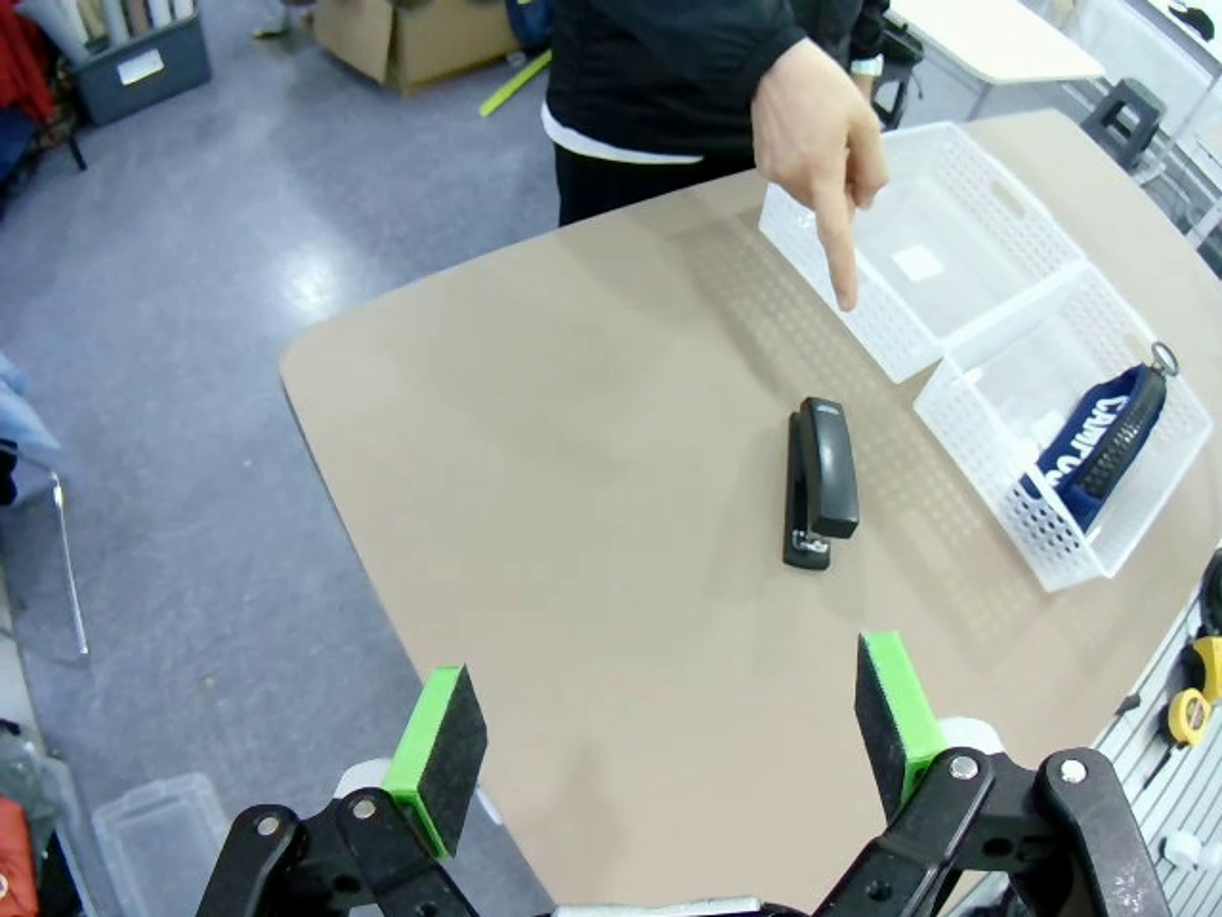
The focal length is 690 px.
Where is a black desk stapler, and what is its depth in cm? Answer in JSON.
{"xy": [821, 476], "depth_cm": 42.9}
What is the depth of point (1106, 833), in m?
0.068
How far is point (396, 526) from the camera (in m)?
0.432
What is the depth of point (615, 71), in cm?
62.3
